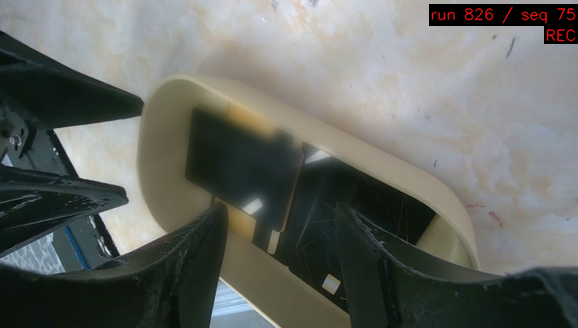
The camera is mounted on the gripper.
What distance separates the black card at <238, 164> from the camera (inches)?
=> roughly 7.3 inches
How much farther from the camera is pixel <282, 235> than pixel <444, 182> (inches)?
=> roughly 1.7 inches
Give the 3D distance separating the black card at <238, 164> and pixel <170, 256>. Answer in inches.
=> roughly 4.3 inches
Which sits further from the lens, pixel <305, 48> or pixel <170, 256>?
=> pixel <305, 48>
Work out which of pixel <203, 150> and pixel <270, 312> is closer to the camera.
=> pixel <270, 312>
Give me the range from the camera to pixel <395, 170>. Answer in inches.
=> roughly 4.8 inches
